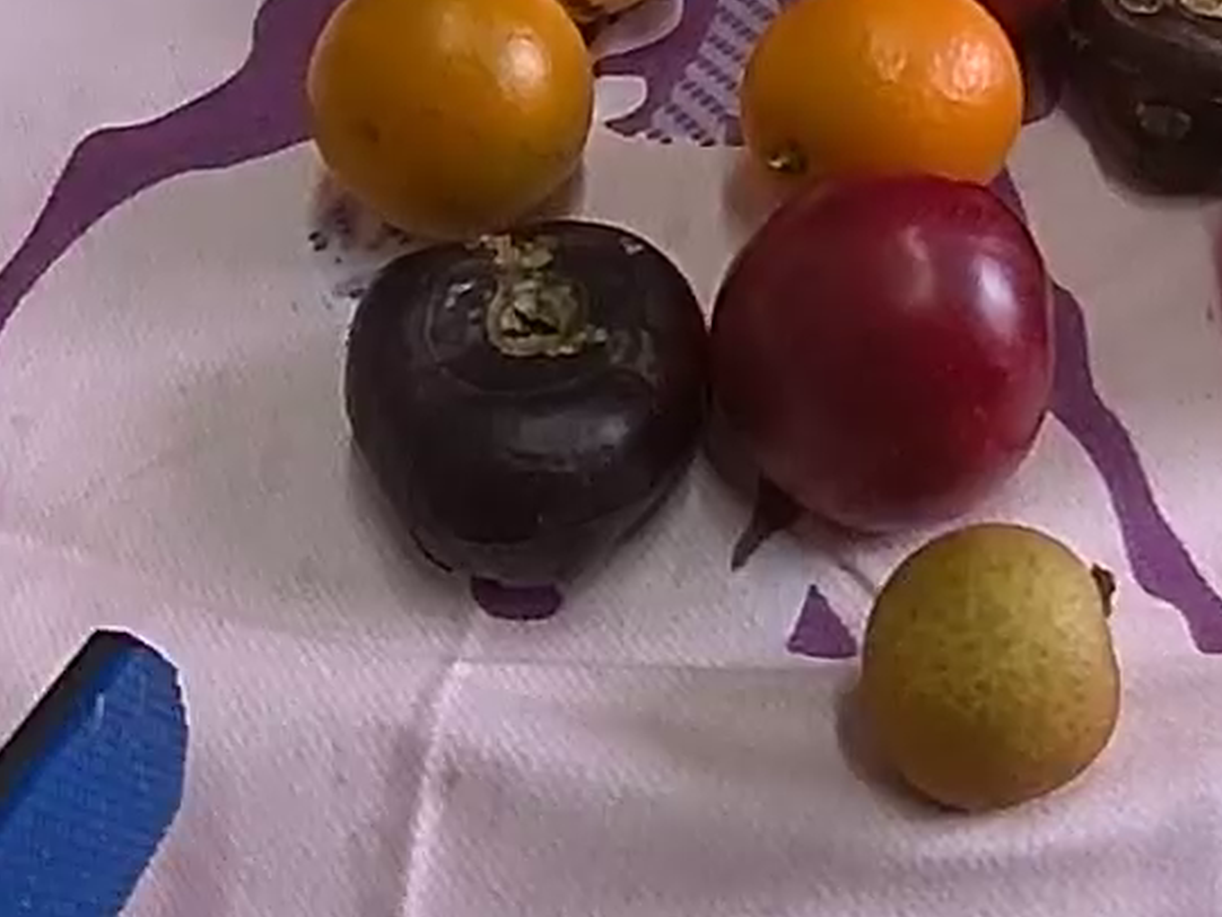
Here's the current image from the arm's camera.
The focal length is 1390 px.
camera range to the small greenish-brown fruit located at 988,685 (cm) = 13
